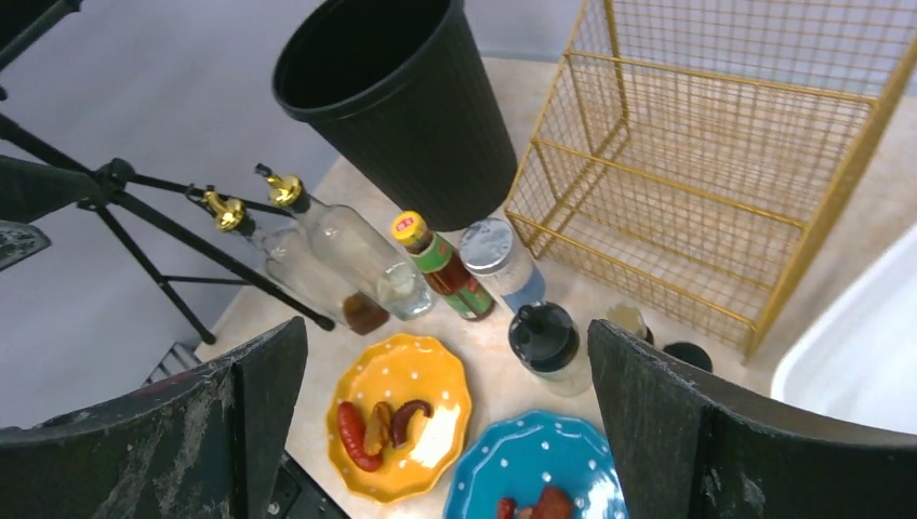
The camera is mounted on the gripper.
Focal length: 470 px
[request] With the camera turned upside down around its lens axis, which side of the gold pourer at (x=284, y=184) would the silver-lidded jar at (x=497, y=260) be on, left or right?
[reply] Left.
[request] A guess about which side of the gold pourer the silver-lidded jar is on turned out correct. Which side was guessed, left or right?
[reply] Right.
